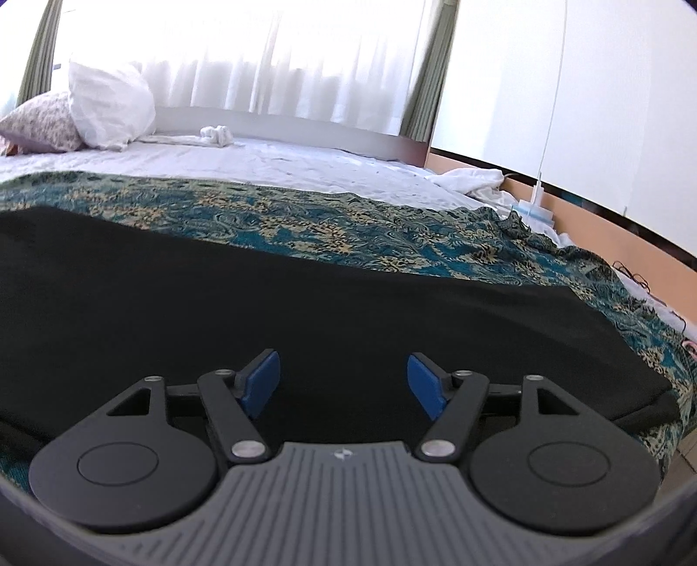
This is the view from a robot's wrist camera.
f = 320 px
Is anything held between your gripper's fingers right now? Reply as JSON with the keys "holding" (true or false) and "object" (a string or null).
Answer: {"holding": false, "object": null}
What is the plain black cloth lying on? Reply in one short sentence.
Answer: It is lying on a blue-green patterned cloth on the bed.
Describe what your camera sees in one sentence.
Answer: A gripper with two blue-tipped fingers faces a bed spread with dark and patterned cloths, with pillows at the far left, curtained windows behind and large white panels on the right.
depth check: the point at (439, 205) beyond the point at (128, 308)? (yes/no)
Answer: Yes
